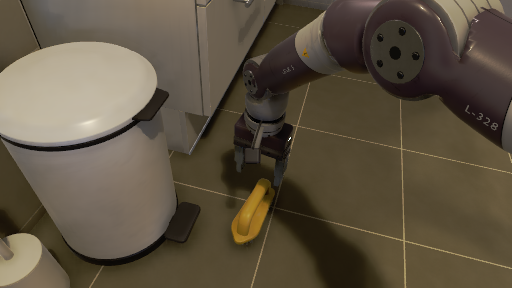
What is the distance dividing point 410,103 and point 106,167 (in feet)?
3.177

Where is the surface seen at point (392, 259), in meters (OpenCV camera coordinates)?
(0.293, 0.248, 0.766)

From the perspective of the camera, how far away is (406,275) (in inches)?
29.22

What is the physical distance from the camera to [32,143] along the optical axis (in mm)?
471

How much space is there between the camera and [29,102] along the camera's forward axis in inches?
19.19

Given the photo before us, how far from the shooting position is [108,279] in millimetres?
703

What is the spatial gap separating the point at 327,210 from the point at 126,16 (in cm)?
60.6

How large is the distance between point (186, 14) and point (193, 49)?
0.072 meters

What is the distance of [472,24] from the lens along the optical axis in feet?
0.841

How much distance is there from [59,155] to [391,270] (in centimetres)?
66.0

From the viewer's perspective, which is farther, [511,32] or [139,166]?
[139,166]

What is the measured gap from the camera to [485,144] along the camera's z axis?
40.84 inches

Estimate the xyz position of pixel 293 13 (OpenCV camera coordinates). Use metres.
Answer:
(0.165, -0.573, 1.567)

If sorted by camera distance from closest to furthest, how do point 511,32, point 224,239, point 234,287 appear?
point 511,32 → point 234,287 → point 224,239

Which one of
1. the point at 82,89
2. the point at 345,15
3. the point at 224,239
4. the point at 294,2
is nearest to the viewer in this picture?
the point at 345,15

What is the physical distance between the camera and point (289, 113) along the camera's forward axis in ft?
3.570

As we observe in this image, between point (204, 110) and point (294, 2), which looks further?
point (294, 2)

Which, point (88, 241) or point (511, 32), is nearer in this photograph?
point (511, 32)

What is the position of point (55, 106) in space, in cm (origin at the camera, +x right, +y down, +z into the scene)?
(-27.2, -5.1, 48.5)

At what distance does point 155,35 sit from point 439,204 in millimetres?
764

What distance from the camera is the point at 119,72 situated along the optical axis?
545mm

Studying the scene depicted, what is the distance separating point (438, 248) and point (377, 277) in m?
0.169

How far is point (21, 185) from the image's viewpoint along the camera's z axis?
0.713 m
